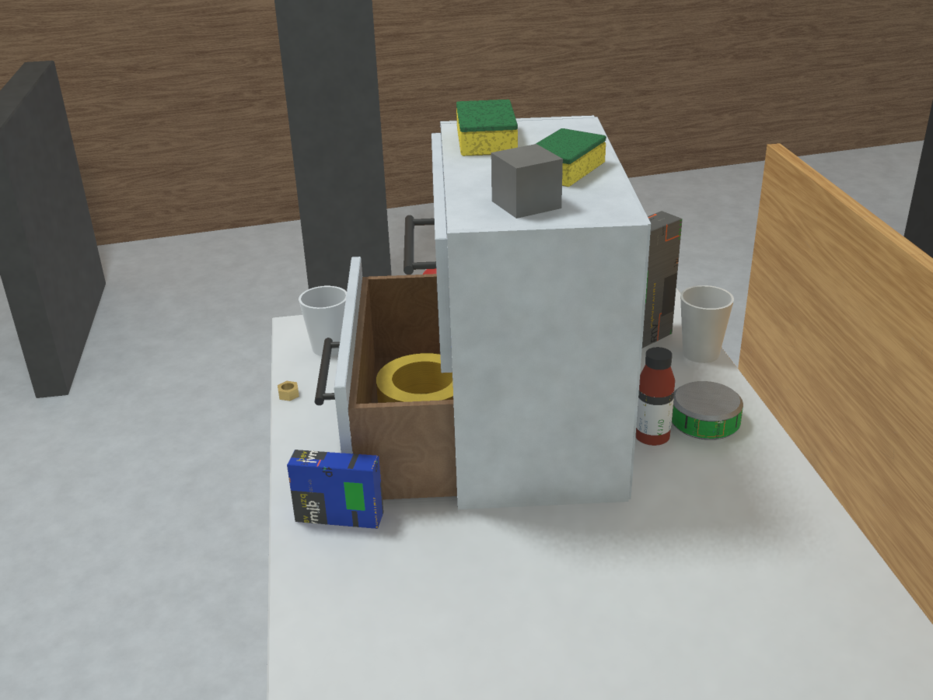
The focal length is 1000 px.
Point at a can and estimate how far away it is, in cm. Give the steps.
Location: (707, 410)
Edge pixels: (673, 406), (742, 414)
Size in the image = √((742 - 673)² + (414 - 406)²) = 69 px
True size ≈ 8.1 cm
Distance = focal length · true size / size in the image = 1000 · 8.1 / 69 = 117.4 cm
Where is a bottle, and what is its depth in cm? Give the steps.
Location: (655, 397)
Edge pixels: (652, 445), (660, 346)
Size in the image = √((660 - 652)² + (445 - 346)²) = 99 px
True size ≈ 12.2 cm
Distance = focal length · true size / size in the image = 1000 · 12.2 / 99 = 123.2 cm
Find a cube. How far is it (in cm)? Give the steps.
Location: (526, 180)
Edge pixels: (491, 181), (561, 181)
Size in the image = 561 - 491 = 70 px
True size ≈ 6.9 cm
Distance = focal length · true size / size in the image = 1000 · 6.9 / 70 = 98.6 cm
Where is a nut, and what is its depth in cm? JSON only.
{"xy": [288, 390], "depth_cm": 129.4}
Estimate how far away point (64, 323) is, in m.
2.97
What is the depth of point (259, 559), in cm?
230.6
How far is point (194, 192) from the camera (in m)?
3.86
